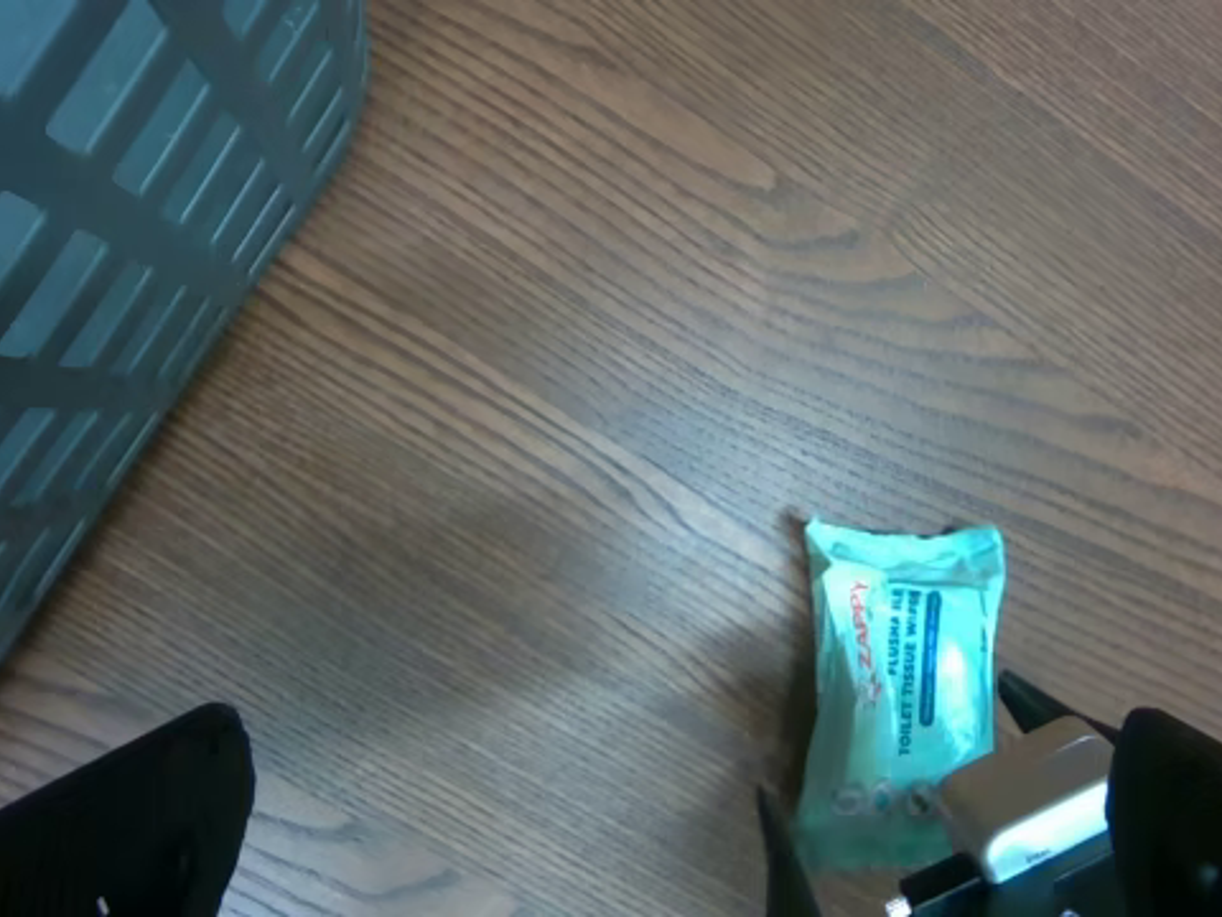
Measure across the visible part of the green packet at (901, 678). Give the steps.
Actual size ≈ 12.0 cm
Opposite edges: (896, 866), (905, 535)
Size in the image = √((905 − 896)² + (866 − 535)²) = 331 px
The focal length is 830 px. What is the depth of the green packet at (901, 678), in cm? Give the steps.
Distance from the camera = focal length × actual size / size in the image = 830 × 12.0 / 331 = 30.1 cm
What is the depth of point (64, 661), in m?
0.275
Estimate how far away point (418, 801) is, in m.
0.294
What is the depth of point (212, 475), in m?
0.283
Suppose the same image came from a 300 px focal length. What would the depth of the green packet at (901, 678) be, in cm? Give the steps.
Distance from the camera = focal length × actual size / size in the image = 300 × 12.0 / 331 = 10.9 cm
